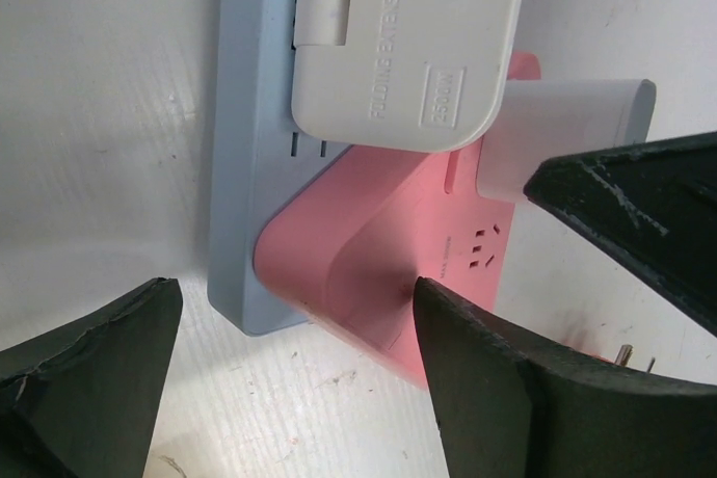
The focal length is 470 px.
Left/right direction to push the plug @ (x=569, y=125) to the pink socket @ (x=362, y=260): left.
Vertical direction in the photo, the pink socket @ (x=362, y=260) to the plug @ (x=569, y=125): up.
